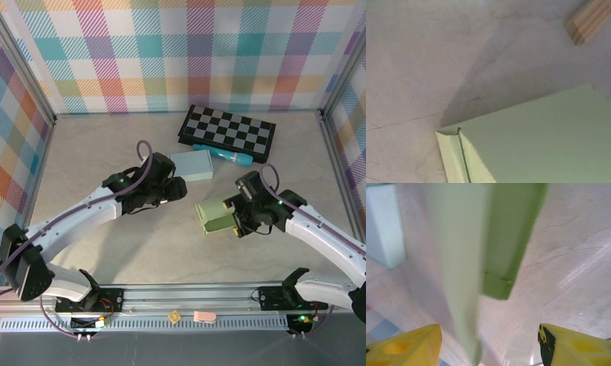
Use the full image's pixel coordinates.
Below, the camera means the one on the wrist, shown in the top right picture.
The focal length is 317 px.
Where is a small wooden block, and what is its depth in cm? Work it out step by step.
Location: (587, 18)
Endpoints: (578, 7), (598, 28)
Span in the image = √((598 − 578)² + (28 − 7)²) = 29 px
Real span ≈ 3.3 cm
Distance from the camera = focal length × real span / span in the image = 317 × 3.3 / 29 = 36.1 cm
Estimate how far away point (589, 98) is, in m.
0.28
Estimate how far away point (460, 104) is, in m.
0.29
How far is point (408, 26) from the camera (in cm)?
26.9
